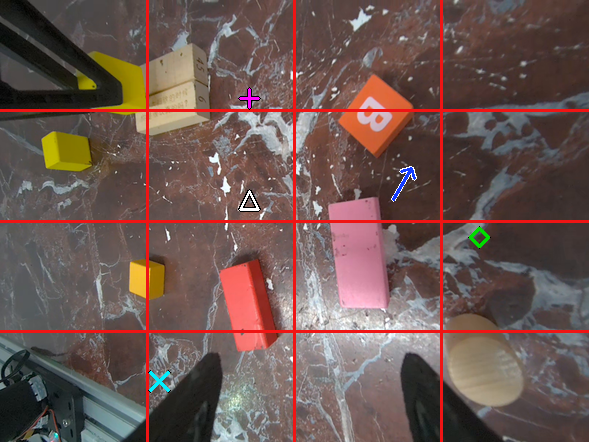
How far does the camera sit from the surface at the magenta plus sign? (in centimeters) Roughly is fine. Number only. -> 19
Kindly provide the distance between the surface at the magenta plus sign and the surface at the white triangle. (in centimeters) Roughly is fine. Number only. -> 7
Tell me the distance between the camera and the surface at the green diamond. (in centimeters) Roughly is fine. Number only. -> 13
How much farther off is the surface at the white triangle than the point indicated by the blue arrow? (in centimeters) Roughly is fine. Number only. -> 6
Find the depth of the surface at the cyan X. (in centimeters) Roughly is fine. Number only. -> 27
